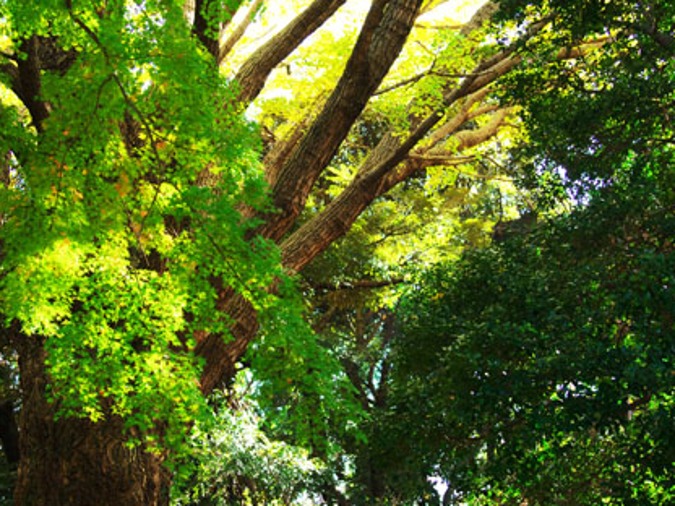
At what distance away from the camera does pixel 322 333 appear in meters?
12.0

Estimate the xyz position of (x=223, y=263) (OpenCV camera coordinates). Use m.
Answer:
(-0.59, 0.05, 4.08)

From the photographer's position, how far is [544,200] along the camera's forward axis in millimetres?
5826

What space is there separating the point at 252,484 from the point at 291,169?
4.47 m

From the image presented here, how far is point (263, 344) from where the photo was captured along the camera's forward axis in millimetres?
4091

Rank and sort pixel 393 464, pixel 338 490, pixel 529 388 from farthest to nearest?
pixel 338 490 > pixel 393 464 > pixel 529 388

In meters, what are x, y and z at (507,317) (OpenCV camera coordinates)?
(1.09, 0.41, 5.27)

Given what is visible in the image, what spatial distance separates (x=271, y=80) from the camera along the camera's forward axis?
28.4 ft

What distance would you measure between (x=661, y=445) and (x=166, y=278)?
2.88 meters

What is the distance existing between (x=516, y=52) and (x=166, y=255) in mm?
3048

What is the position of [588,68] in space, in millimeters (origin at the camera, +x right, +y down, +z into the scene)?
(1740, -1289, 5686)

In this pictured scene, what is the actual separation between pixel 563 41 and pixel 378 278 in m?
5.40

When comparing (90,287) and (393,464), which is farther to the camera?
(393,464)

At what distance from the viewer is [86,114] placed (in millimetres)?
3979

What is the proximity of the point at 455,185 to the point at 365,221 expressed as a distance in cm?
234

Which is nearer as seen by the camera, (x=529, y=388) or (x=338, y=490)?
(x=529, y=388)

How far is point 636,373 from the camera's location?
14.0ft

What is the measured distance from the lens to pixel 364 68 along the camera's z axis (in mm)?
5449

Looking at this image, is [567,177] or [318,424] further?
[567,177]

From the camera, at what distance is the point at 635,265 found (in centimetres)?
494

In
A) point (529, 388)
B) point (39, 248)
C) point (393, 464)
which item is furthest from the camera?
point (393, 464)

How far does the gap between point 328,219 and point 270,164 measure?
3.02ft

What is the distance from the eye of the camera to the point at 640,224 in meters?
5.34
